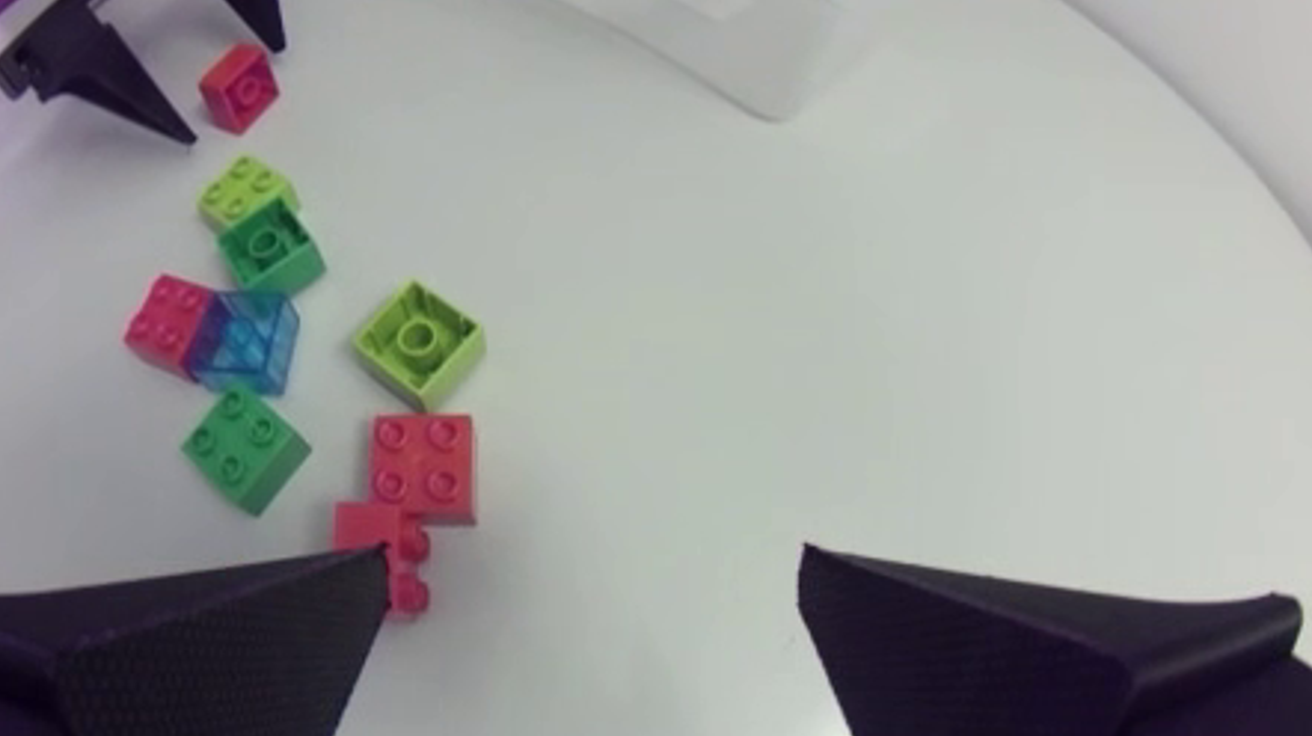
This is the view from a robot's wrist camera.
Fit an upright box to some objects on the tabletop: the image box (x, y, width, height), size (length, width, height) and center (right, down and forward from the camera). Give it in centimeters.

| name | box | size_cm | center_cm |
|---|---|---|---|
| green toy brick | [184, 386, 128, 130] | [3.4, 3.1, 2.2] | [-13.4, 2.7, 19.3] |
| blue translucent toy brick | [187, 291, 113, 104] | [4.4, 3.4, 2.2] | [-14.5, -0.8, 20.8] |
| green toy brick | [353, 282, 134, 131] | [3.7, 3.5, 2.2] | [-7.8, -0.5, 21.8] |
| green toy brick | [220, 199, 107, 95] | [3.9, 3.3, 2.2] | [-14.5, -4.3, 22.5] |

